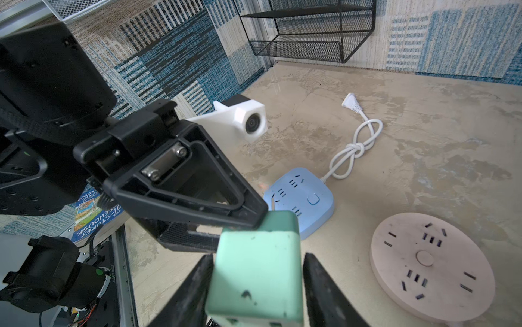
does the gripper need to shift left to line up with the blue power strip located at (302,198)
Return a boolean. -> False
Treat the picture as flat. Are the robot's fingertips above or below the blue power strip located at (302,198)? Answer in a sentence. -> In the picture, the robot's fingertips are below the blue power strip located at (302,198).
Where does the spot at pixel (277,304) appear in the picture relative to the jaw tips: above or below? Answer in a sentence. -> The spot at pixel (277,304) appears below the jaw tips in the picture.
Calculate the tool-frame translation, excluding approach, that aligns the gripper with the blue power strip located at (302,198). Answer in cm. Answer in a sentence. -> To center the blue power strip located at (302,198) on the tool axis, the gripper moves 6.9 centimetres right and 9.1 centimetres down.
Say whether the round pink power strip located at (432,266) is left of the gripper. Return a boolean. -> False
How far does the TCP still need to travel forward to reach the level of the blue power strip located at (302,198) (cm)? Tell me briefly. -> Approximately 17.6 centimetres.
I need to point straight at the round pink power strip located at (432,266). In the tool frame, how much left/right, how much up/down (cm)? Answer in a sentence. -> It's 18.3 centimetres right and 9.0 centimetres down in the gripper's frame.
